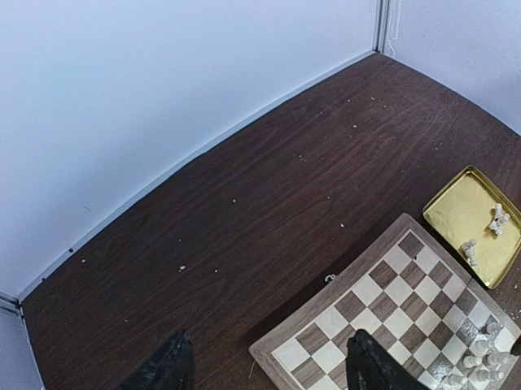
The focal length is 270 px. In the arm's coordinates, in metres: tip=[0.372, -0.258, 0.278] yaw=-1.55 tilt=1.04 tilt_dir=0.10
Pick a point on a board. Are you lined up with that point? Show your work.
Board: pixel (405, 292)
Where the gripper would land if lowered vertically: (295, 362)
Offset right in the image ≈ 0.146 m
Offset up in the image ≈ 0.075 m
Image right, in the arm's axes = (cos(yaw), sin(yaw)) = (cos(-1.55), sin(-1.55)) = (0.021, -1.000)
Image up, in the arm's axes = (-sin(yaw), cos(yaw)) = (1.000, 0.021)
Move = offset right × image right + offset up × image up = 0.146 × (0.021, -1.000) + 0.075 × (1.000, 0.021) = (0.078, -0.144) m
New position = tip + move = (0.372, -0.258) + (0.078, -0.144) = (0.450, -0.402) m
Distance to move = √(0.078² + (-0.144)²) = 0.164 m
Lined up (within 0.02 m)? 0.164 ≥ 0.02, so no
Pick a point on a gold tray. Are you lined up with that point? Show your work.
Gold tray: pixel (460, 211)
Where the gripper would land if lowered vertically: (295, 362)
Offset right in the image ≈ 0.288 m
Offset up in the image ≈ 0.202 m
Image right, in the arm's axes = (cos(yaw), sin(yaw)) = (cos(-1.55), sin(-1.55)) = (0.021, -1.000)
Image up, in the arm's axes = (-sin(yaw), cos(yaw)) = (1.000, 0.021)
Move = offset right × image right + offset up × image up = 0.288 × (0.021, -1.000) + 0.202 × (1.000, 0.021) = (0.208, -0.284) m
New position = tip + move = (0.372, -0.258) + (0.208, -0.284) = (0.580, -0.542) m
Distance to move = √(0.208² + (-0.284)²) = 0.352 m
Lined up (within 0.02 m)? 0.352 ≥ 0.02, so no
